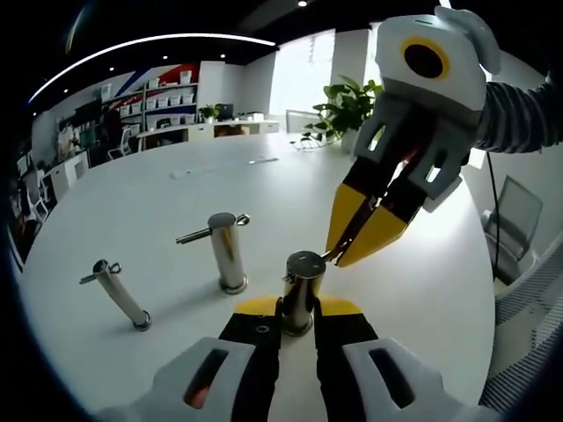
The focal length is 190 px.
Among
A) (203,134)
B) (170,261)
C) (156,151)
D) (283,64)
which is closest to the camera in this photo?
(170,261)

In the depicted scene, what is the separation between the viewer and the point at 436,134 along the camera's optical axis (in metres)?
0.088

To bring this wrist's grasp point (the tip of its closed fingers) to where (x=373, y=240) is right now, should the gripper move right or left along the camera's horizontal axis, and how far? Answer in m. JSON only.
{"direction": "right", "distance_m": 0.042}

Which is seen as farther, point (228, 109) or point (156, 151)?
point (228, 109)

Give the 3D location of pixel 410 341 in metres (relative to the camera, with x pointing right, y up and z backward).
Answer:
(0.093, -0.102, -0.102)

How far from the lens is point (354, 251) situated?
10.5cm

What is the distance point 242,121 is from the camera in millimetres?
2993

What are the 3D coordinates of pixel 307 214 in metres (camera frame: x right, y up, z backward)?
(0.018, 0.000, -0.260)

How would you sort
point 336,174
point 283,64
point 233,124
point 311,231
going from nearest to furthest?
1. point 311,231
2. point 336,174
3. point 233,124
4. point 283,64

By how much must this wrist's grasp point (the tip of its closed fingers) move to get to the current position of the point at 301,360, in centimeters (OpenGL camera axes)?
(0.1, -3.7, 2.0)

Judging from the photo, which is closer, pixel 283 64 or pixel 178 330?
pixel 178 330

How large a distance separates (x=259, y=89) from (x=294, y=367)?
5.391m

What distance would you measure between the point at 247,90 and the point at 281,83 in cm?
158.8

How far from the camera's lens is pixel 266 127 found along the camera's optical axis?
305.9cm

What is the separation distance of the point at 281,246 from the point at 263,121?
3.306m

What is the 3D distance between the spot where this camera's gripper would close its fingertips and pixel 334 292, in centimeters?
4.7

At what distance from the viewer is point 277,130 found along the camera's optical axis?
3178 mm

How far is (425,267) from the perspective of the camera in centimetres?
17.8

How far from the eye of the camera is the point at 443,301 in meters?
0.133

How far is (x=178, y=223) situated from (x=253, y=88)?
545.7 centimetres

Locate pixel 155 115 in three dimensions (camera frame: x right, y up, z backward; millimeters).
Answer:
(-3513, 2504, -3223)

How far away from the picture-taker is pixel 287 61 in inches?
124.39

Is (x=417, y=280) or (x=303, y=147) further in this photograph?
(x=303, y=147)

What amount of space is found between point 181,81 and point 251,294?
18.224 ft

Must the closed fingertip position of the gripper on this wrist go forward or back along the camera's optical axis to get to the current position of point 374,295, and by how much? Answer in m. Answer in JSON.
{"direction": "forward", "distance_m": 0.031}

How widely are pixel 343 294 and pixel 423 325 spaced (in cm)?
8.4

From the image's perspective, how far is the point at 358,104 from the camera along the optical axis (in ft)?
2.120
